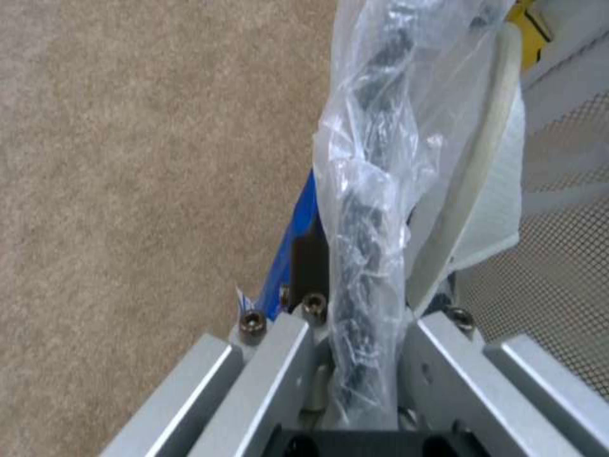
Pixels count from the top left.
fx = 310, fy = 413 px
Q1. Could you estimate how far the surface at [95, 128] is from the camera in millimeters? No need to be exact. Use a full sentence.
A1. The scene depth at the surface at [95, 128] is 398 mm.

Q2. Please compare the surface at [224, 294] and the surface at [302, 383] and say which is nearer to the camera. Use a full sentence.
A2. Between the surface at [302, 383] and the surface at [224, 294], the nearer to the camera turns out to be the surface at [302, 383].

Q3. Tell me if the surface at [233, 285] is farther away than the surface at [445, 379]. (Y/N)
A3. Y

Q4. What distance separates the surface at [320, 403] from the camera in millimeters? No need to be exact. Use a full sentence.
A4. In camera coordinates, the surface at [320, 403] has a depth of 96 mm.

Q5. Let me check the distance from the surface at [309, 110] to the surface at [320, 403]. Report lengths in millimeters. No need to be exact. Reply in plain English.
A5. Straight-line distance, the surface at [309, 110] to the surface at [320, 403]: 375 mm.

